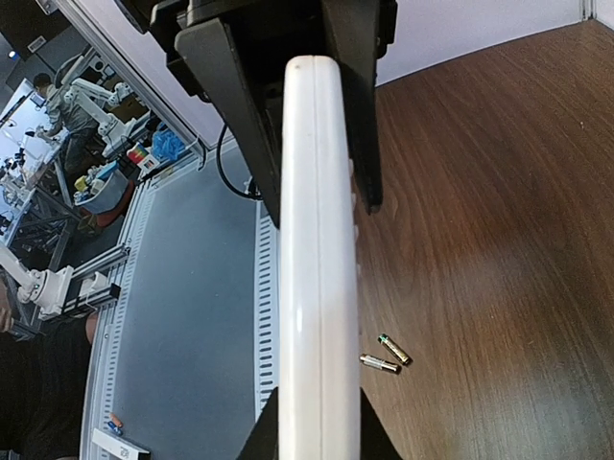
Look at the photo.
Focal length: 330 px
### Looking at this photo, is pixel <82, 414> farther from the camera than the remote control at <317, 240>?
Yes.

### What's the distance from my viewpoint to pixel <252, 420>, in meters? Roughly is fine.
About 0.35 meters.

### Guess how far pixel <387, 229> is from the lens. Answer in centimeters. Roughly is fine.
About 41 centimeters.

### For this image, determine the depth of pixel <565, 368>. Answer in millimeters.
About 229 millimeters.

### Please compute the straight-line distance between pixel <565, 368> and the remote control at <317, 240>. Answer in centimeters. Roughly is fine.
About 32 centimeters.

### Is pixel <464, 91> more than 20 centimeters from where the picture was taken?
Yes.

